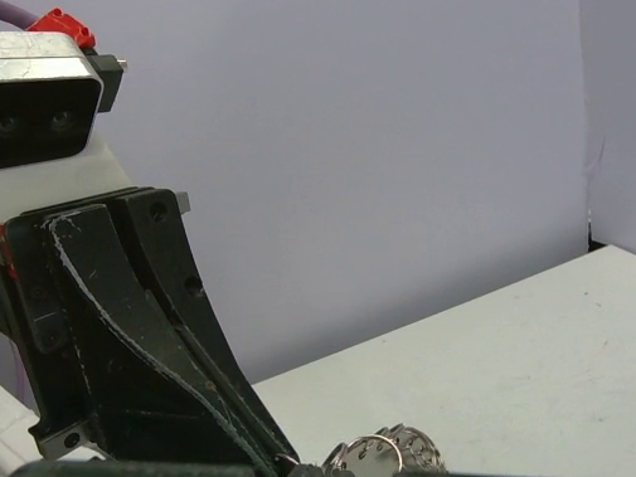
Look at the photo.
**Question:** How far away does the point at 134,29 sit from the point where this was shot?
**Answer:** The distance from the camera to the point at 134,29 is 562mm.

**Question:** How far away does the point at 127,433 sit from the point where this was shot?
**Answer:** The distance from the camera to the point at 127,433 is 185mm.

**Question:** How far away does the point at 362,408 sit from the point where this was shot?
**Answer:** The distance from the camera to the point at 362,408 is 623mm.

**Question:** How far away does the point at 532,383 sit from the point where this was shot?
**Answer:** The distance from the camera to the point at 532,383 is 580mm.

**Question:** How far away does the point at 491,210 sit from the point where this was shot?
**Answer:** The distance from the camera to the point at 491,210 is 767mm.

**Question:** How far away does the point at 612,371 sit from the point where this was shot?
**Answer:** The distance from the camera to the point at 612,371 is 560mm.

